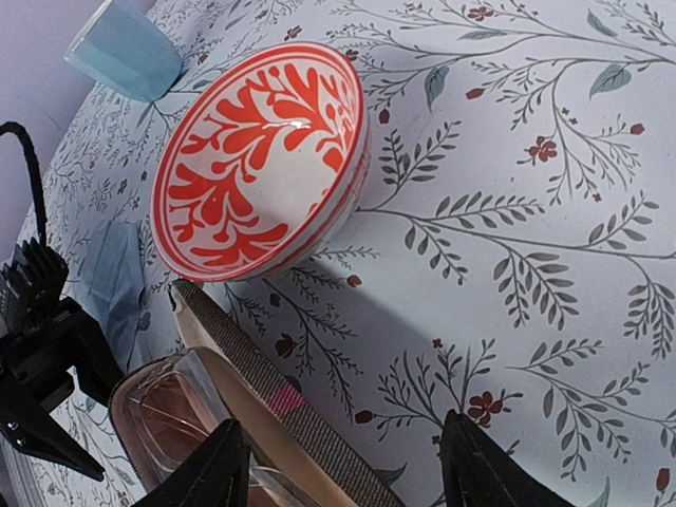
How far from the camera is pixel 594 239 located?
121 mm

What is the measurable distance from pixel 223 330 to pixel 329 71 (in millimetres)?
118

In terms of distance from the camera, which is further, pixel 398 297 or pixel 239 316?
pixel 239 316

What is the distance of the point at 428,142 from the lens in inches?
6.61

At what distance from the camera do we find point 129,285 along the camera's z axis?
0.246m

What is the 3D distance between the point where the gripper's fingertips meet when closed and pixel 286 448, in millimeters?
56

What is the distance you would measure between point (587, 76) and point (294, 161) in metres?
0.162

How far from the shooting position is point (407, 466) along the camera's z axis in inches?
5.07

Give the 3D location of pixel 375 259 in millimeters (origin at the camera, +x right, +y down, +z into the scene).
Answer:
(16, 4, 163)

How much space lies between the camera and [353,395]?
149 millimetres

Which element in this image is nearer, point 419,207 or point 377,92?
point 419,207

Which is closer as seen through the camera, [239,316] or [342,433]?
[342,433]

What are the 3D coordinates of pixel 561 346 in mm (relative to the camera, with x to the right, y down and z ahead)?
(85, 37, 116)

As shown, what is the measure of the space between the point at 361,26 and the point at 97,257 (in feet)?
0.991

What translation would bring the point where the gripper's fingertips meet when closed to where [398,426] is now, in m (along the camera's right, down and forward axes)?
(0.023, 0.020, 0.042)

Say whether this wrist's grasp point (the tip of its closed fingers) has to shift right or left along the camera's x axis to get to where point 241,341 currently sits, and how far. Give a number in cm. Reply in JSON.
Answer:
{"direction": "left", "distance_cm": 4.0}

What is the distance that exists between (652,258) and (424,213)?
0.104 m

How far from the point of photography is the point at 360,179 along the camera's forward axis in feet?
0.415

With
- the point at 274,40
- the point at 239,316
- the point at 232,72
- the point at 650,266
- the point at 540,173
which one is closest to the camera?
the point at 650,266

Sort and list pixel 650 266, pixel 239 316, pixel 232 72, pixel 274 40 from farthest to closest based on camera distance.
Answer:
pixel 274 40, pixel 239 316, pixel 232 72, pixel 650 266

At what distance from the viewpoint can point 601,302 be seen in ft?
0.372

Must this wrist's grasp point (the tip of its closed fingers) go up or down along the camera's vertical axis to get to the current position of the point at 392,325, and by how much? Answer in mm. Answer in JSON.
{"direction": "up", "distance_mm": 20}

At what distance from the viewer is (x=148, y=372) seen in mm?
167

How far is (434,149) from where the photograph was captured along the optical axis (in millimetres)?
165

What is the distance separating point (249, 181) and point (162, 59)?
21.9 cm

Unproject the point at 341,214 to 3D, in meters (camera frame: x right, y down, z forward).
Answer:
(0.001, -0.013, 0.126)

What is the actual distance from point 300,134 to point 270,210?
0.141ft
